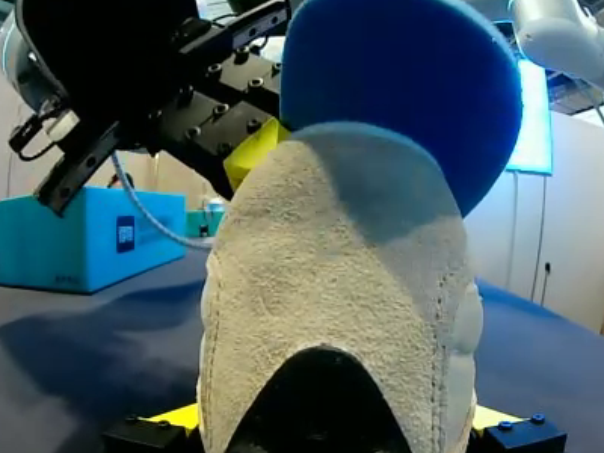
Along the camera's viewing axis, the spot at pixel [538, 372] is 17.7 cm out.
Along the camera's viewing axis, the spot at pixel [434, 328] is 6.0 cm out.
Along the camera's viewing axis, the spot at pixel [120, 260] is 43.1 cm out.
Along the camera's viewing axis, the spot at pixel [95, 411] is 12.7 cm out.
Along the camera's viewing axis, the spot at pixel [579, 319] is 177.8 cm out.
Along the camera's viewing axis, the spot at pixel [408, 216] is 6.7 cm out.
